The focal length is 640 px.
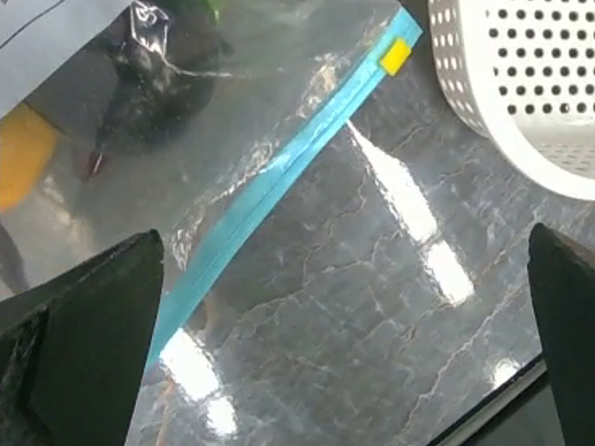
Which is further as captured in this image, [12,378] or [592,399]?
[592,399]

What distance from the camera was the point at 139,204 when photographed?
0.239 metres

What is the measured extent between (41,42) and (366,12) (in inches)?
5.05

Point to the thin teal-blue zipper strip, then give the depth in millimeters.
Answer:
[278, 180], 252 millimeters

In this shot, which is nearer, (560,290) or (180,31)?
(560,290)

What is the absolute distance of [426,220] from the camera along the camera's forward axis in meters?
0.349

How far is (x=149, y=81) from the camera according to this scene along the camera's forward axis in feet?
0.662

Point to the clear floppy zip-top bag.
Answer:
(230, 97)

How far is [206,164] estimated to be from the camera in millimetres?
242

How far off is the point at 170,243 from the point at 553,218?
237 mm

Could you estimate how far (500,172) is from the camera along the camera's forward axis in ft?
1.165

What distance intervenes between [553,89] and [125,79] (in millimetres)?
259

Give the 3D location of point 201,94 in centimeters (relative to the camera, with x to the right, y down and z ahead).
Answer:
(-3.3, -4.5, 22.1)

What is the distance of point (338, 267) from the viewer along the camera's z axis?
0.340m

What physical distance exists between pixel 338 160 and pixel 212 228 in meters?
0.105

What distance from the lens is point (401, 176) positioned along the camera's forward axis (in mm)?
340

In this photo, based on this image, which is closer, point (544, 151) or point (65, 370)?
point (65, 370)

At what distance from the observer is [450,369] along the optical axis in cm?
36.9

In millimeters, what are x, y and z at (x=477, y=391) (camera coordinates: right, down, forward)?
(107, 99, 377)
